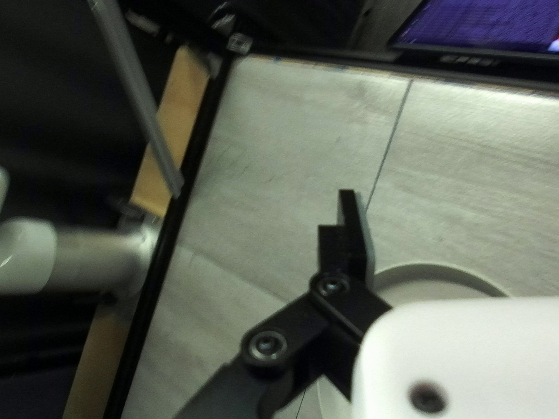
Estimate how far from the lens the spot at pixel column 438, row 402 is.
0.064 m
How far away from the viewer does the monitor located at column 506, row 61 sit?
0.403 m
If I'm looking through this camera, how far away is the spot at pixel column 229, row 358?
0.587 m
How far is the spot at pixel column 229, row 358 to the monitor located at column 506, row 61?
0.497 m
what depth is the spot at pixel column 547, row 41 at
0.389 m
